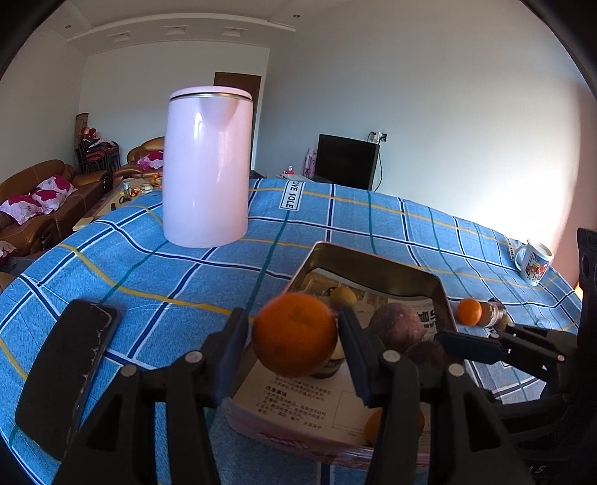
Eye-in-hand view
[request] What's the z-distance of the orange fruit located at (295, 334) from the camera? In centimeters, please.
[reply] 10.0
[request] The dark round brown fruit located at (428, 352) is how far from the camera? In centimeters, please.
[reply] 10.8
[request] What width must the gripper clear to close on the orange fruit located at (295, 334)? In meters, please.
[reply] 0.041
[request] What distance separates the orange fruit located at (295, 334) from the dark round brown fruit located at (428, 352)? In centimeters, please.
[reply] 8.2
